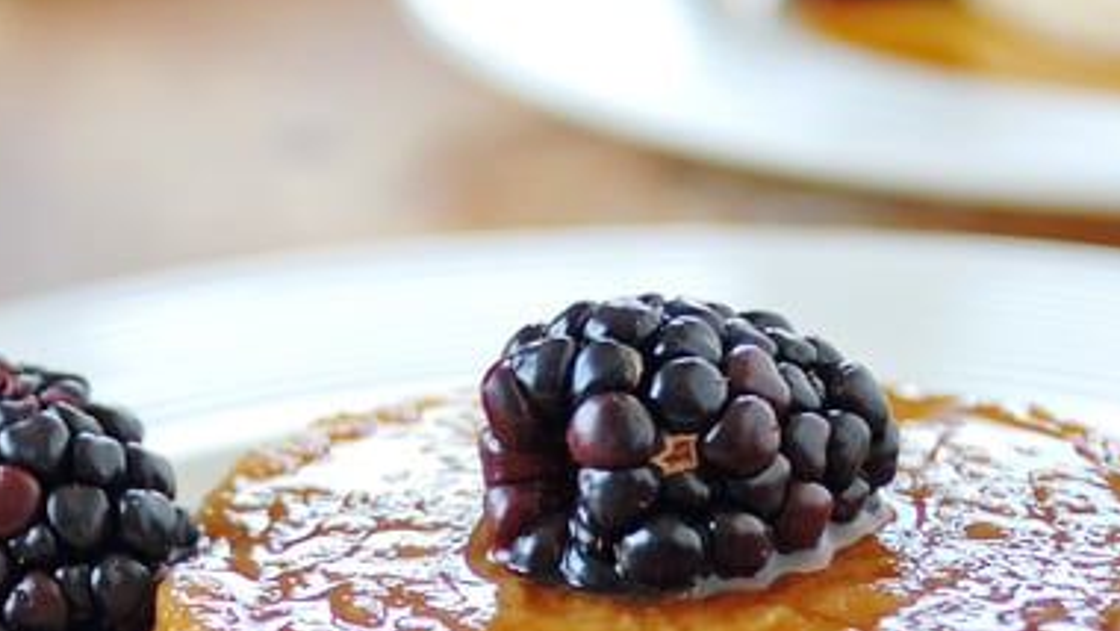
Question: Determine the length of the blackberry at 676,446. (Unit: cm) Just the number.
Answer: 2.8

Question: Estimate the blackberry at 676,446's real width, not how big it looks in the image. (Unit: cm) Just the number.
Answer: 2.0

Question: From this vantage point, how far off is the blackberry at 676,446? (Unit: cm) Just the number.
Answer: 34.7

